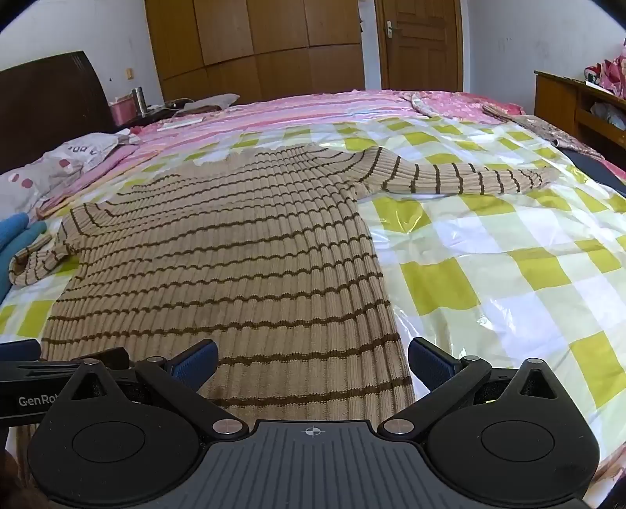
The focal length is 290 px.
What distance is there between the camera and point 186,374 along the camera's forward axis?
0.095 metres

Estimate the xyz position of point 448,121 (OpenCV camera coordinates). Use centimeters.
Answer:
(32.3, -36.1, 58.7)

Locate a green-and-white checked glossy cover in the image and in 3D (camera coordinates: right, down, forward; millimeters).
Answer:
(488, 274), at (143, 3, 210)

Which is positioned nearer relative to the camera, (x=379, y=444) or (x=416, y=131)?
(x=379, y=444)

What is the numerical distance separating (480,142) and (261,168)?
0.430 metres

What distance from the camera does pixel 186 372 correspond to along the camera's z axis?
0.313 ft

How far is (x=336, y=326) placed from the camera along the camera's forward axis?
18.4 centimetres

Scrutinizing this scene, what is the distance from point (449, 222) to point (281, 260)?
17.1 centimetres

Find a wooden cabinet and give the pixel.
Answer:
(578,105)

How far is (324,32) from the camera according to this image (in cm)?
169.6

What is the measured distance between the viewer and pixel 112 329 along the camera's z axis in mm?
197

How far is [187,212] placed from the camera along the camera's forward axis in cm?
31.5

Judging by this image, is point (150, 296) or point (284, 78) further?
point (284, 78)

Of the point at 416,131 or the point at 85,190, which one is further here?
the point at 85,190

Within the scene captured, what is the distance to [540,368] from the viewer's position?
0.223ft

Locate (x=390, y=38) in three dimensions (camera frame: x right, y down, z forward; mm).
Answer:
(731, -2258, 2108)

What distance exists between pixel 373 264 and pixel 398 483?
0.187 meters

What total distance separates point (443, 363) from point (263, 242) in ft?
0.649

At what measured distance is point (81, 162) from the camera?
631mm
